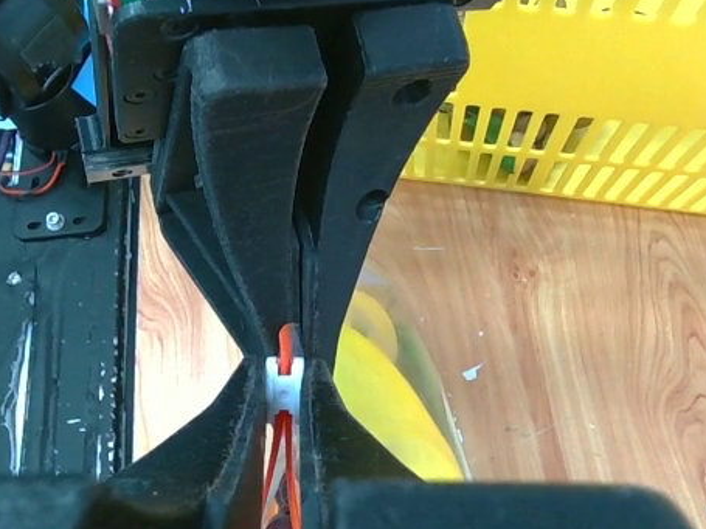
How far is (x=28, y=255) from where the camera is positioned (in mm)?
434

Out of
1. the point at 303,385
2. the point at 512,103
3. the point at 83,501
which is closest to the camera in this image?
the point at 83,501

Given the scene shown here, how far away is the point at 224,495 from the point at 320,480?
0.014m

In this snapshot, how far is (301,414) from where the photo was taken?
11.2 cm

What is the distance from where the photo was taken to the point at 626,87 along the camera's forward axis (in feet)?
0.962

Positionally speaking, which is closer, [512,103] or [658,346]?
[512,103]

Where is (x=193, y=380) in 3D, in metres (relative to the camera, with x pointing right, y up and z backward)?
(-0.108, -0.079, -0.398)

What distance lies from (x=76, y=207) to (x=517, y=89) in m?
0.325

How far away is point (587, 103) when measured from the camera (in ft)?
1.016

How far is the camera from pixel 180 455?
84 mm

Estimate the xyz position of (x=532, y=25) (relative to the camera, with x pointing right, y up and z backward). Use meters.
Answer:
(0.077, 0.102, -0.269)

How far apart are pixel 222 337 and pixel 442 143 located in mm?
194

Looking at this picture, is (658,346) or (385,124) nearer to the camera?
(385,124)

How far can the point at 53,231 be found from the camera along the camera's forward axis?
0.439 meters

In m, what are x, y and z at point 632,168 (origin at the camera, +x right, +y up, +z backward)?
(0.163, 0.056, -0.367)

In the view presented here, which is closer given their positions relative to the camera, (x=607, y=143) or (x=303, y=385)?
(x=303, y=385)

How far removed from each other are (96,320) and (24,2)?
0.678 ft

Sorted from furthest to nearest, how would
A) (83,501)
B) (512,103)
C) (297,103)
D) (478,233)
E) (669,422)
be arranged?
(478,233) → (669,422) → (512,103) → (297,103) → (83,501)

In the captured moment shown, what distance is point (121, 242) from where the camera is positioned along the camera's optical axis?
442mm

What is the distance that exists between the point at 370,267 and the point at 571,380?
15.3 centimetres

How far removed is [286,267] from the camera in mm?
140

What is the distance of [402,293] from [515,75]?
171 mm

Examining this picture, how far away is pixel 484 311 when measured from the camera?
1.370 feet
